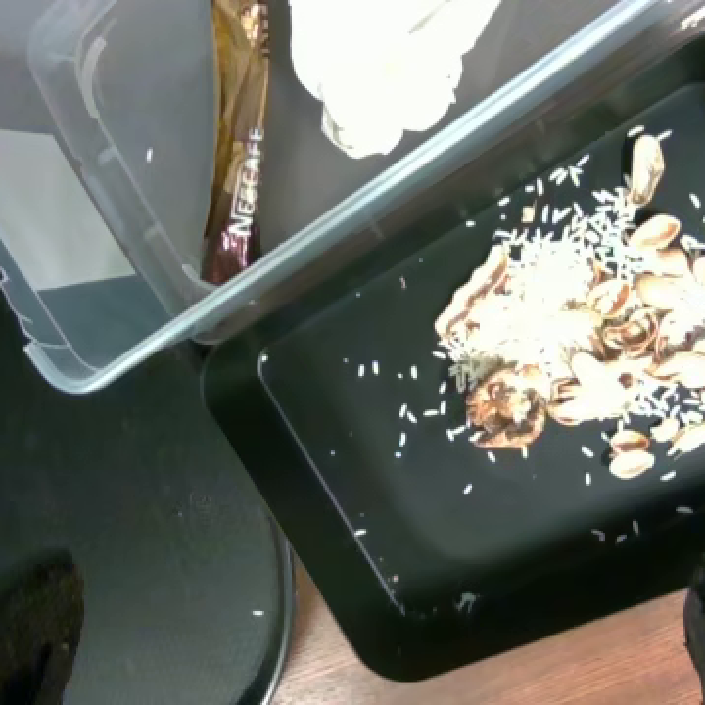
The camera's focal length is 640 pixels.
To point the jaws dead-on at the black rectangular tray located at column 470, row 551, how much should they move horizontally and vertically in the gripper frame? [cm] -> right by 4.5 centimetres; down by 15.6 centimetres
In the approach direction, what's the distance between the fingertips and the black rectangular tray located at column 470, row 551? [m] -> 0.181 metres
